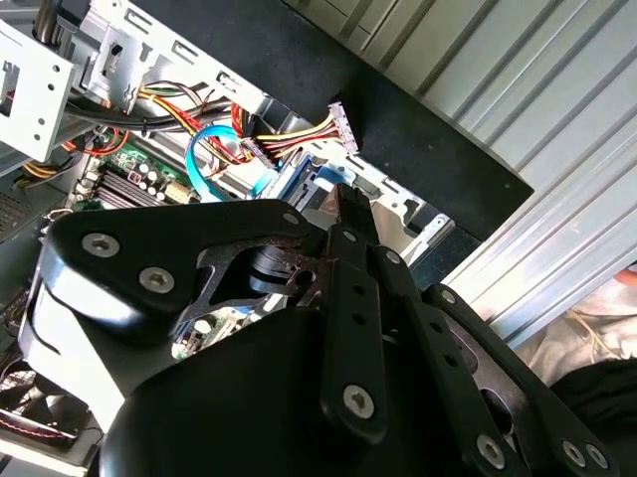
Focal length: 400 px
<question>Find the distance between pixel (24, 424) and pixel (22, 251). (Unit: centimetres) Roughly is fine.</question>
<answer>16 centimetres.</answer>
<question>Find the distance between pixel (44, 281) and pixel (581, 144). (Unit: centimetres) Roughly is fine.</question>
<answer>41 centimetres.</answer>
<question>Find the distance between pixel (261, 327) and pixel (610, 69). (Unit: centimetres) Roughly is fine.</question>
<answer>38 centimetres.</answer>
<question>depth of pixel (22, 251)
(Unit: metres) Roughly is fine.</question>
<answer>0.37 metres.</answer>
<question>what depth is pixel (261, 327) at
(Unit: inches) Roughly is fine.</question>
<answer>3 inches.</answer>
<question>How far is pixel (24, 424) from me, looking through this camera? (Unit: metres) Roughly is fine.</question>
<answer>0.35 metres.</answer>
